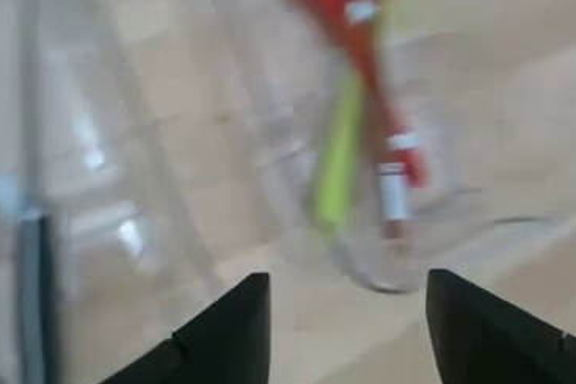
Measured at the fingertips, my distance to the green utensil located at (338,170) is 8.8 inches.
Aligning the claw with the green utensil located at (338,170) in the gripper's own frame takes 0.6 inches to the right and 1.5 inches down.
